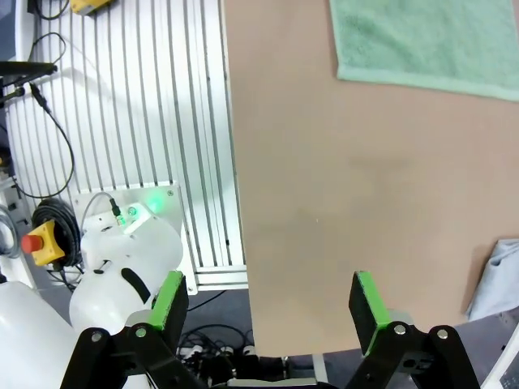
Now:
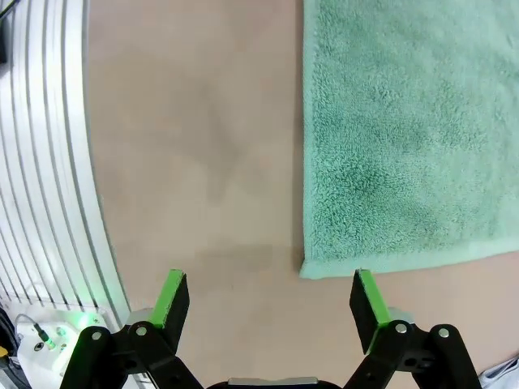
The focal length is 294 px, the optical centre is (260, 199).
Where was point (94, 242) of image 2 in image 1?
[180, 119]
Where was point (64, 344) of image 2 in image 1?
[134, 220]
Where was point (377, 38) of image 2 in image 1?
out of view
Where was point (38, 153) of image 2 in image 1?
[141, 56]
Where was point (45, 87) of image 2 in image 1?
[152, 12]
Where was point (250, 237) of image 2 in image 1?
[309, 51]
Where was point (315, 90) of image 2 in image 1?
out of view
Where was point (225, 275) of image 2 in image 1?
[295, 74]
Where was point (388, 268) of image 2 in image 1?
[389, 79]
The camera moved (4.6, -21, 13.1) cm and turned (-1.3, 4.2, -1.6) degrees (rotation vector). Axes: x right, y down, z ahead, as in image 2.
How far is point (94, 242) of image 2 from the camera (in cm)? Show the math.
In image 1: (180, 119)
Lens distortion: too large to triangulate
Depth ≈ 33.8 cm
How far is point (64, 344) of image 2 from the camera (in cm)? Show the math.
In image 1: (134, 220)
Lens distortion: too large to triangulate
Depth ≈ 34.5 cm
